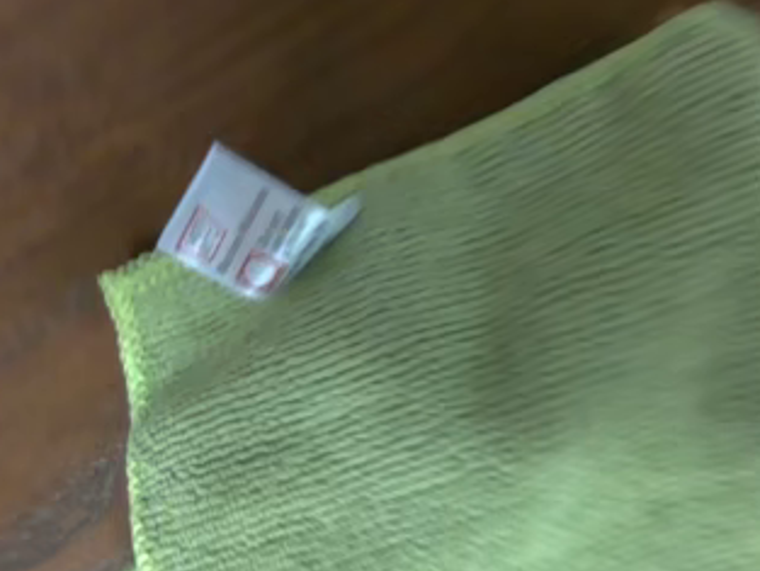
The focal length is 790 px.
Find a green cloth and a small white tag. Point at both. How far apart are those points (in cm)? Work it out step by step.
Green cloth: pixel (591, 443), depth: about 15.0 cm
Small white tag: pixel (246, 219), depth: about 14.0 cm
Offset across the image: about 7.5 cm
Depth offset = 15.0 - 14.0 = 1.0 cm
Distance = sqrt(offset across the image^2 + depth offset^2) = sqrt(7.5^2 + 1.0^2) = 7.6 cm
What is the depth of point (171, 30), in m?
0.15
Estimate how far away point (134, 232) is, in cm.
15.8
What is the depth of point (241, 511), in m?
0.14
